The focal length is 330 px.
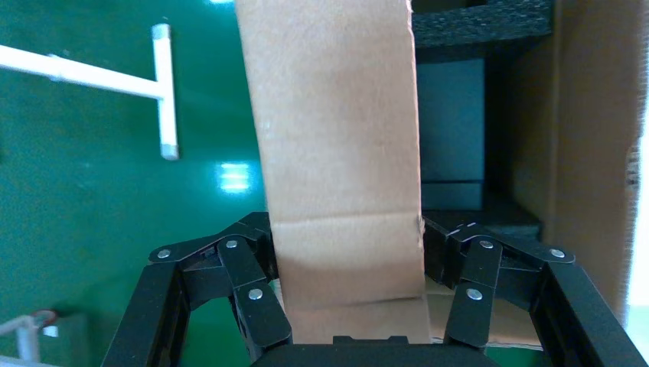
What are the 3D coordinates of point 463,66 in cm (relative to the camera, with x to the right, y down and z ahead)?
(18.4, -16.1, 44.1)

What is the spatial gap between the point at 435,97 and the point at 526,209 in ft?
0.648

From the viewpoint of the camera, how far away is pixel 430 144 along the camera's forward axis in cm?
47.2

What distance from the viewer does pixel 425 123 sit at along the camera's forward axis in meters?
0.468

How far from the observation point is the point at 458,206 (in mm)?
473

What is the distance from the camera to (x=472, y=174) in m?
0.466

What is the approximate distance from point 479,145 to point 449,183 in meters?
0.065

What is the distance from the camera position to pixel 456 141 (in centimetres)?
46.2

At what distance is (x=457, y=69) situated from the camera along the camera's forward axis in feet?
1.453

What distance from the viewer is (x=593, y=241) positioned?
1.052 ft

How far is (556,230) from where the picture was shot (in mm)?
383

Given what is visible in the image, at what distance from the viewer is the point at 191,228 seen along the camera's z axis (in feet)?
2.116

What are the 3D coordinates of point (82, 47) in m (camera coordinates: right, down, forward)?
(-0.451, -0.260, 0.612)

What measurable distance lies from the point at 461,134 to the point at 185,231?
1.722ft

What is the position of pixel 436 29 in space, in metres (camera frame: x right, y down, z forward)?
(0.130, -0.186, 0.388)
